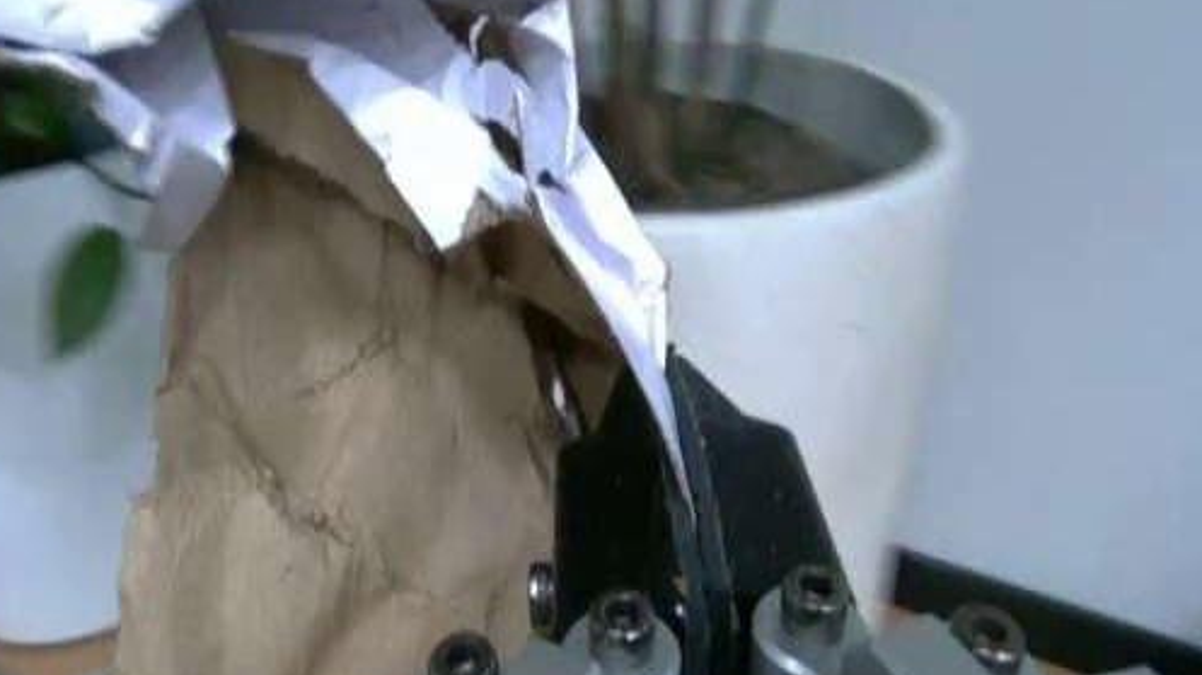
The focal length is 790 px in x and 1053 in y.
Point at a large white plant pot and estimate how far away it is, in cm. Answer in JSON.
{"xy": [39, 439], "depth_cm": 88.7}
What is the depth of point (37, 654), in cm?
97.4
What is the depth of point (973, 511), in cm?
91.0
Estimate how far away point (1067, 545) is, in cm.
87.2
